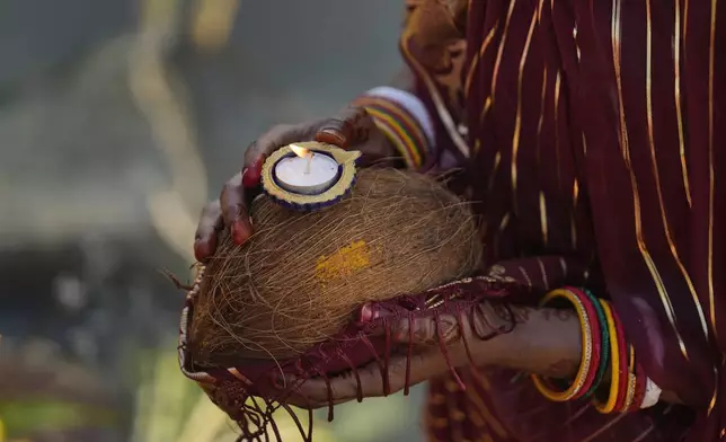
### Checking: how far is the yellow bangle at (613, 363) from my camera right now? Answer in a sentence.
It's roughly 0.635 m from the lens.

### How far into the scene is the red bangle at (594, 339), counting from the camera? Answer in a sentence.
I'd say 0.637 m.

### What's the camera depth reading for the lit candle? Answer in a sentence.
I'd say 0.638 m.

